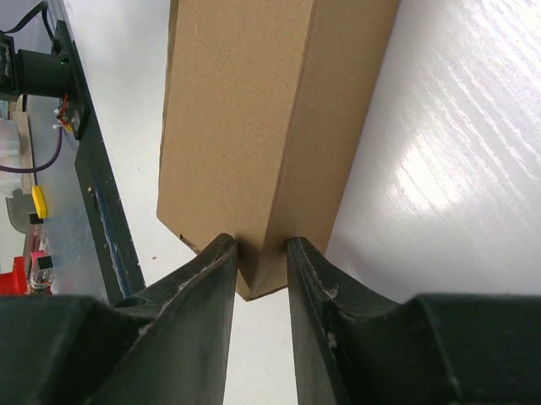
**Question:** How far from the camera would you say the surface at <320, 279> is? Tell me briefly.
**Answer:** The surface at <320, 279> appears at a camera distance of 90 millimetres.

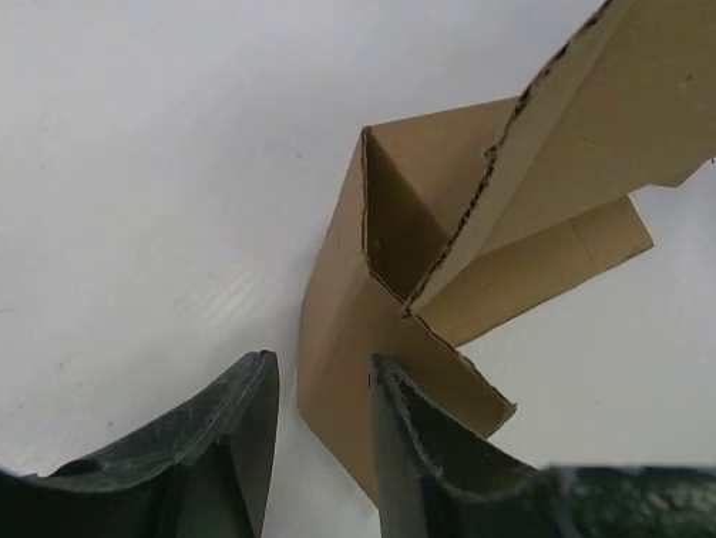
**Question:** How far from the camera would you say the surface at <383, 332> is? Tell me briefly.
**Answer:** The surface at <383, 332> appears at a camera distance of 146 millimetres.

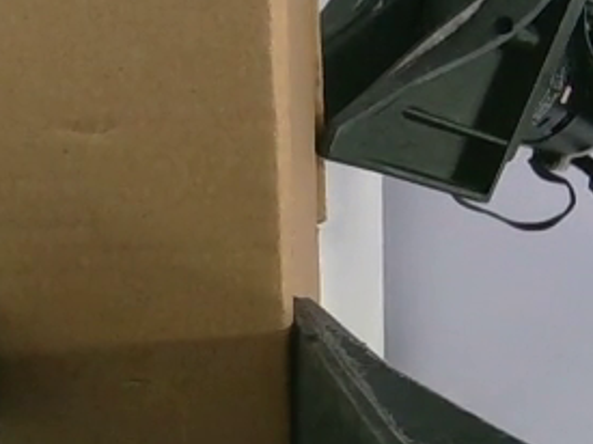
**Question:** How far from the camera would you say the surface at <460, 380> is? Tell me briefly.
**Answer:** The surface at <460, 380> appears at a camera distance of 740 millimetres.

